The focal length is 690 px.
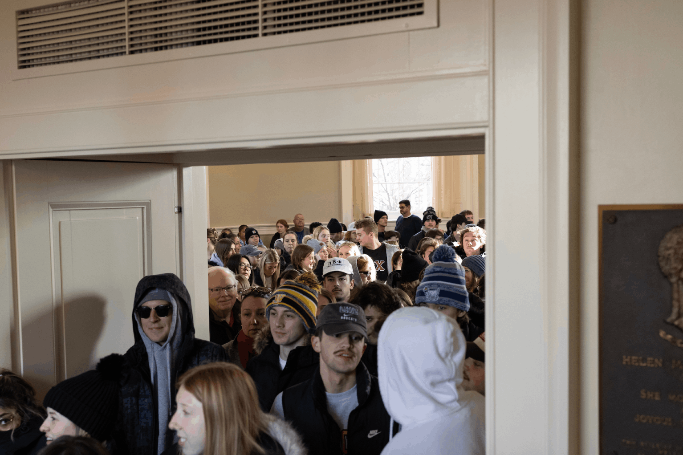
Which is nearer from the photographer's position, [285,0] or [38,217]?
[285,0]

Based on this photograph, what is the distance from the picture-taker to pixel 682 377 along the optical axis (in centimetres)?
191

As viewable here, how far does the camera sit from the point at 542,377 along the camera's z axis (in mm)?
2029

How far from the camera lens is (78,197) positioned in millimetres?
3454

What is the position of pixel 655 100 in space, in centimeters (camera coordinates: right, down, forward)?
(86, -35, 196)

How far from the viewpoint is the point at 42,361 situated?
10.8ft

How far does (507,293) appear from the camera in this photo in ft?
6.79

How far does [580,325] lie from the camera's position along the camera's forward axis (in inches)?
80.0

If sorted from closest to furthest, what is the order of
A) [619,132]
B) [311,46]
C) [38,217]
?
1. [619,132]
2. [311,46]
3. [38,217]

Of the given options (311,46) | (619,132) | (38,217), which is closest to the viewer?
(619,132)

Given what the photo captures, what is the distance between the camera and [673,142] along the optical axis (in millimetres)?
1945

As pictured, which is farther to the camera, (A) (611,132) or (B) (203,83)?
(B) (203,83)

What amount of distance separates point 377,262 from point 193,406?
17.2ft

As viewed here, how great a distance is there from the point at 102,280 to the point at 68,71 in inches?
47.9

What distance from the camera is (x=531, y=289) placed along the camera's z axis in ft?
6.68

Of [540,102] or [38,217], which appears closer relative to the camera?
[540,102]

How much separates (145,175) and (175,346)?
4.21ft

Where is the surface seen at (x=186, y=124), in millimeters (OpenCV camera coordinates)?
(-583, -387, 2565)

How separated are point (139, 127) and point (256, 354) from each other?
1.44m

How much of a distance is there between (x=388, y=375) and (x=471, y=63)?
100 cm

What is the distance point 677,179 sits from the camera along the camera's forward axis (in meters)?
1.94

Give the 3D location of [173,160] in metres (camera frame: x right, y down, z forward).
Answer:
(-0.94, -0.38, 3.81)

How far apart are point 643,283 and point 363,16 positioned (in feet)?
4.00
